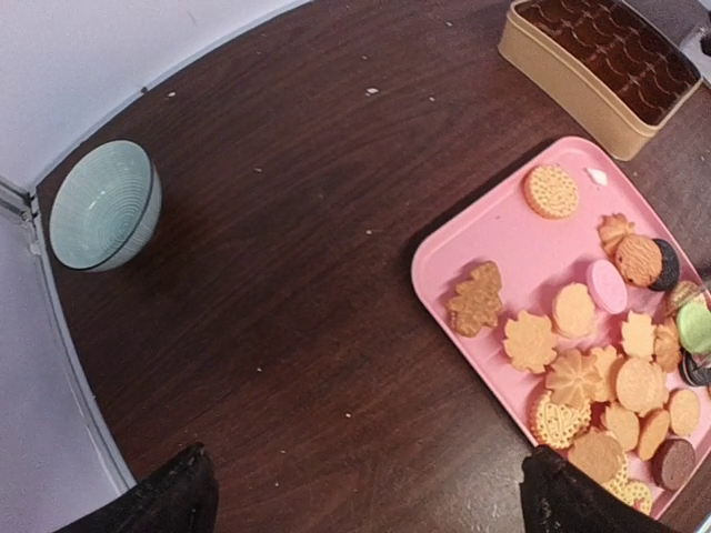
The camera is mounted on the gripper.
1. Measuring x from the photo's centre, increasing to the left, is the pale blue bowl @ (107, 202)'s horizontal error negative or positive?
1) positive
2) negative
1)
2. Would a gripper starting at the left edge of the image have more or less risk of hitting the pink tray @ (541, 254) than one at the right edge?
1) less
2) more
1)
